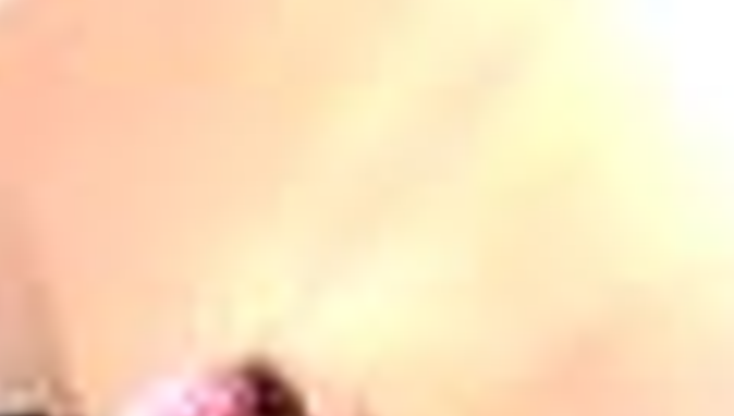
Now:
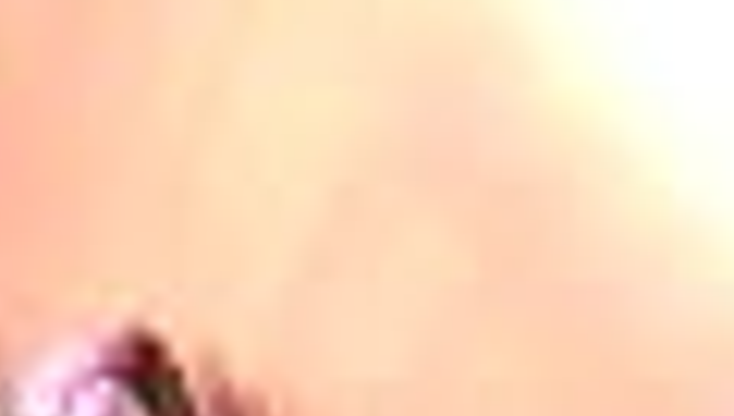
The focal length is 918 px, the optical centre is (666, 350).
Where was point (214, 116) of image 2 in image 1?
[412, 181]
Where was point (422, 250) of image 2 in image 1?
out of view
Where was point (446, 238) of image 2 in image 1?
out of view
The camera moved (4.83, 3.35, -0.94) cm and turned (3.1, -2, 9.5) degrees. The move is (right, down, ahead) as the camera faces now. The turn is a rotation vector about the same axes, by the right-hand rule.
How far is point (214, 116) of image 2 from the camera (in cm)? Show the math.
Same point in image 1: (412, 181)
Lens distortion: too large to triangulate
Estimated depth ≈ 17.2 cm
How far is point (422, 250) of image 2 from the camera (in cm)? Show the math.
Same point in image 1: out of view, so can't triangulate
Estimated depth ≈ 13.7 cm
